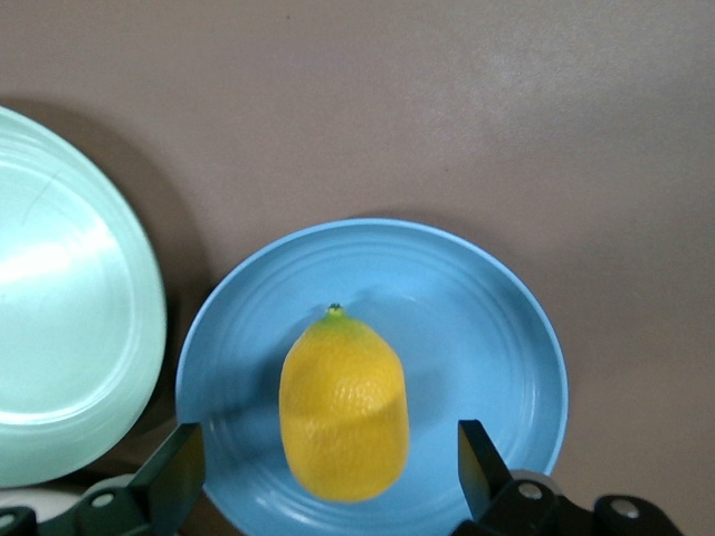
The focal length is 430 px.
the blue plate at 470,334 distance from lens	219 mm
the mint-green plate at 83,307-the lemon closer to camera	the lemon
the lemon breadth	55 mm
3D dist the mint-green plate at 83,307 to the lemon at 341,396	148 mm
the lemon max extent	85 mm
